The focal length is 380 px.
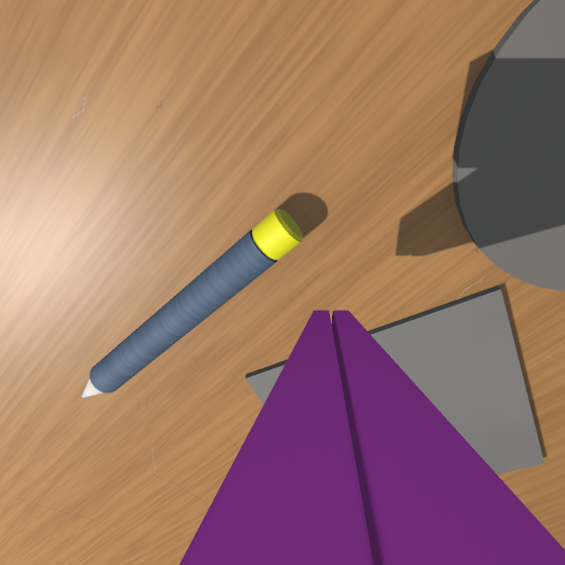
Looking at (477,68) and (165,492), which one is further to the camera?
(165,492)

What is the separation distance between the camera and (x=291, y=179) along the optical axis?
106 mm

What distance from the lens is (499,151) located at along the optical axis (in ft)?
0.318

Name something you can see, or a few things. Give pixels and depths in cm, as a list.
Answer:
- marker [197,301]: 11.3 cm

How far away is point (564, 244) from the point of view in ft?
0.355

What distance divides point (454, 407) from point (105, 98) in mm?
154

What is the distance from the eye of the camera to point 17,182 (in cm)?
11.0

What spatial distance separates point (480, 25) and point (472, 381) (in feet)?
0.361

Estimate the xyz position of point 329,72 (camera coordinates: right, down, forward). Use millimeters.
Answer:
(12, -52, 93)

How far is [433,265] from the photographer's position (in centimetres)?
11.8

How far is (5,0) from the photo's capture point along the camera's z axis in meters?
0.089

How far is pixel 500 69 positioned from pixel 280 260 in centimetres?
7.4

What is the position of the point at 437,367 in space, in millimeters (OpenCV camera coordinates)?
(55, 30, 134)

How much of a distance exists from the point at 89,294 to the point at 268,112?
0.084 meters

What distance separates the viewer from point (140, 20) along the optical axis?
0.295 feet

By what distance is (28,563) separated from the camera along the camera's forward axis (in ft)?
0.719

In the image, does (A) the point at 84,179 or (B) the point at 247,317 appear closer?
(A) the point at 84,179

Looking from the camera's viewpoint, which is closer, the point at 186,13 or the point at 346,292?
the point at 186,13
